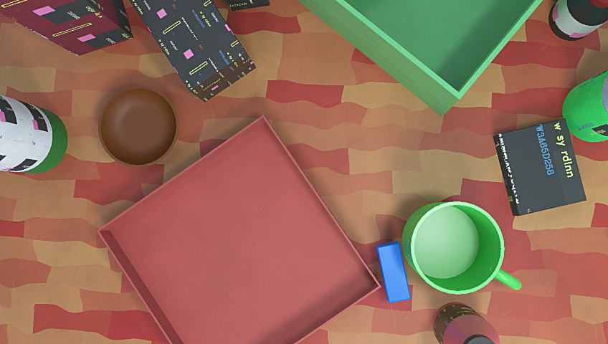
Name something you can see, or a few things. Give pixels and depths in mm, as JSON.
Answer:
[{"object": "box", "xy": [539, 168], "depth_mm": 698}, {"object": "block", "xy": [393, 271], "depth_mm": 692}, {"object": "mug", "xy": [455, 247], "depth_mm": 722}, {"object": "bowl", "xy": [138, 126], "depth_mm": 753}]

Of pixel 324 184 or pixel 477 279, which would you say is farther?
pixel 324 184

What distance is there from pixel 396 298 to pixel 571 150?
9.46 inches

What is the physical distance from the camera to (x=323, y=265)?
0.732 meters

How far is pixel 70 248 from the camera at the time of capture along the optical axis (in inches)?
29.73

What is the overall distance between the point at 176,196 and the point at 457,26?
0.366 meters

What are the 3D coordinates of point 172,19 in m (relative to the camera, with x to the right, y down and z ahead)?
(-0.135, -0.156, 0.681)

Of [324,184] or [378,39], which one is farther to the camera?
[324,184]

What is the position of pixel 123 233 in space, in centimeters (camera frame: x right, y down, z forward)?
(-20.3, 6.9, 74.9)

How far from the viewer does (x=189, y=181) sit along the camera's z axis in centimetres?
74.7

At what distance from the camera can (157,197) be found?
748mm

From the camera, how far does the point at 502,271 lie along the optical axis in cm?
63.0

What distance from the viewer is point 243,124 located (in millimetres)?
749

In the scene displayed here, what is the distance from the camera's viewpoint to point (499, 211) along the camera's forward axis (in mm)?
725

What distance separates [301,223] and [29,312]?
0.325 m

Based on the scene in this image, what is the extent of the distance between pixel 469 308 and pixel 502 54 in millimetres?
279

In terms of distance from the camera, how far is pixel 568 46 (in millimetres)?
729
